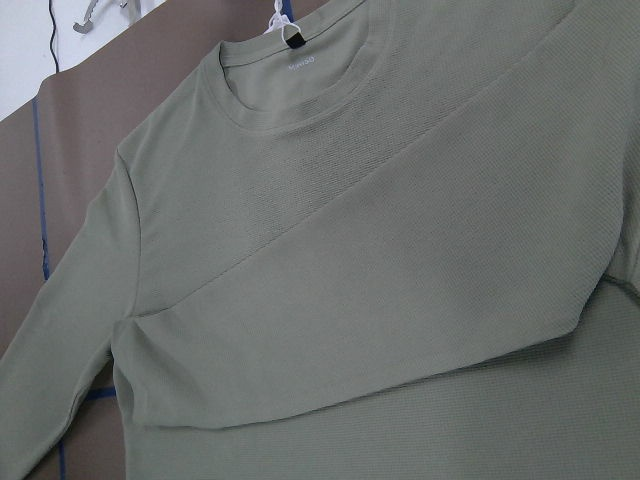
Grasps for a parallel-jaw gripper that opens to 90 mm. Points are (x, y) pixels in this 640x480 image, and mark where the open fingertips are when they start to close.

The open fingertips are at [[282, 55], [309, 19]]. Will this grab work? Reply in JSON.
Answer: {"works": true}

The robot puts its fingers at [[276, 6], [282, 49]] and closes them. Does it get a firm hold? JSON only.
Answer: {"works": false, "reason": "slips"}

